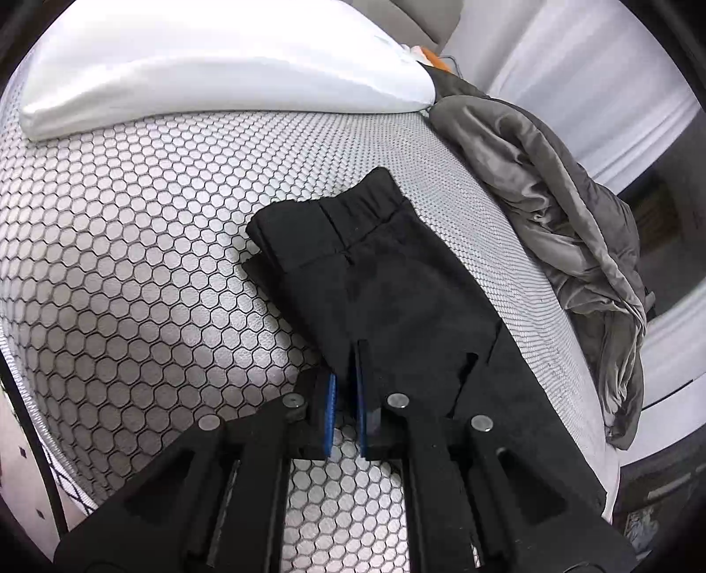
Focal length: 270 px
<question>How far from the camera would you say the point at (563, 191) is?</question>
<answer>0.477 meters.</answer>
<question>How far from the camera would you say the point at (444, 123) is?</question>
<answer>0.573 meters.</answer>
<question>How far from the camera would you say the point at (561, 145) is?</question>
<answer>0.453 meters.</answer>
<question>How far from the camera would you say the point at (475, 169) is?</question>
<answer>0.600 meters.</answer>
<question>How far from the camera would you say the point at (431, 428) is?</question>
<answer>0.066 meters.</answer>
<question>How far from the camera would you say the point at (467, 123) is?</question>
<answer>0.545 meters.</answer>
